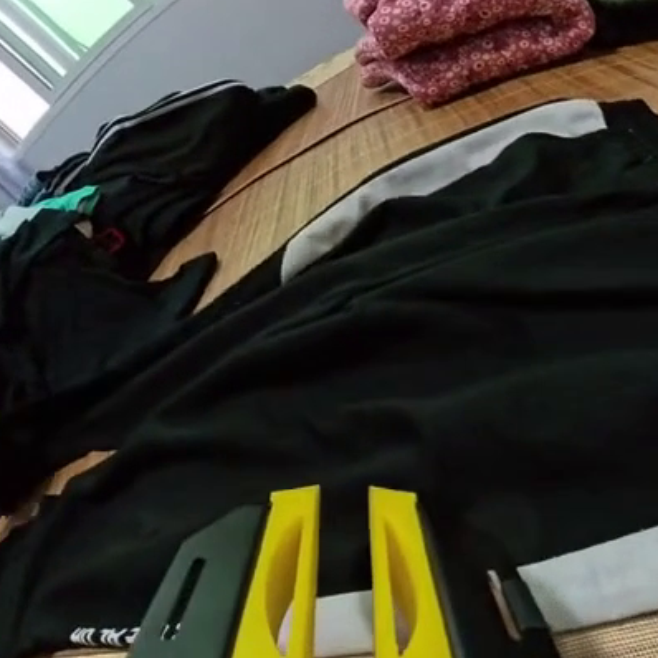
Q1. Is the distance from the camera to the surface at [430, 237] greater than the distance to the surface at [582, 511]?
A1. Yes

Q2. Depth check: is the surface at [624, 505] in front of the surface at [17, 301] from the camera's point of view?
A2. Yes

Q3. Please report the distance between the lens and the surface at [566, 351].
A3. Approximately 23cm

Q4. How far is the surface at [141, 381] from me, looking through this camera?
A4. Approximately 53cm

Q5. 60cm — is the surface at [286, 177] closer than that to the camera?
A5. No

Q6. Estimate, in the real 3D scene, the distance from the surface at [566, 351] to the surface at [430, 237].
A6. Approximately 14cm

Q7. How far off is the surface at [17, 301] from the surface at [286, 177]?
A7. Approximately 51cm

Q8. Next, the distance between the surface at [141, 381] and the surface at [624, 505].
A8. Approximately 51cm

